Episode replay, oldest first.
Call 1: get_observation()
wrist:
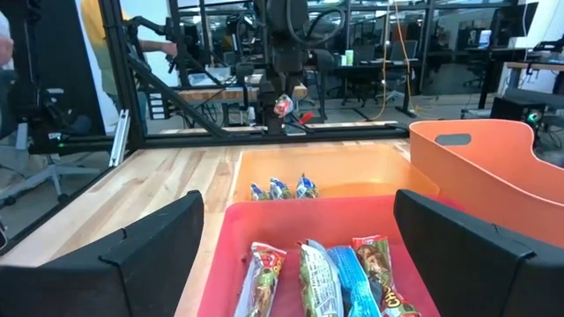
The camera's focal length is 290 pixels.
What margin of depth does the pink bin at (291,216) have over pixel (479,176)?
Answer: 0.060 m
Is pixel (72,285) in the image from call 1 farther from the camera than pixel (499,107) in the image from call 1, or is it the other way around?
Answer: Pixel (499,107) in the image from call 1
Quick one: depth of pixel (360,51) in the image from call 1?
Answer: 3.799 m
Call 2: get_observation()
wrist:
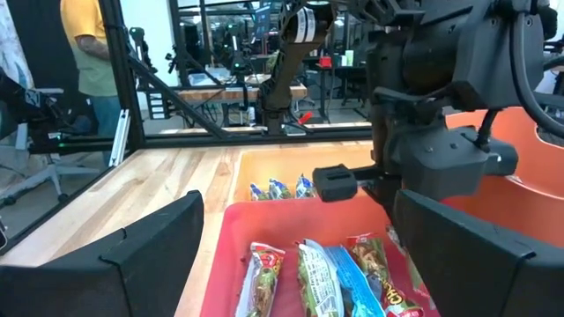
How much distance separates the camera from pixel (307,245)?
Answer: 0.303 m
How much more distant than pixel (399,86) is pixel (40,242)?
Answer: 0.158 m
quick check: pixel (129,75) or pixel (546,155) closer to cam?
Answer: Pixel (546,155)
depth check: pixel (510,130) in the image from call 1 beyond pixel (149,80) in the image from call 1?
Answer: Nope
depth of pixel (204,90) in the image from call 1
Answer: 1.779 m
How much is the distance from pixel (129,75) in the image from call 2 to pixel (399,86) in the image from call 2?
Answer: 0.648 m
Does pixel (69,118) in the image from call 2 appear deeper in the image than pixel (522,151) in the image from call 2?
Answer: Yep
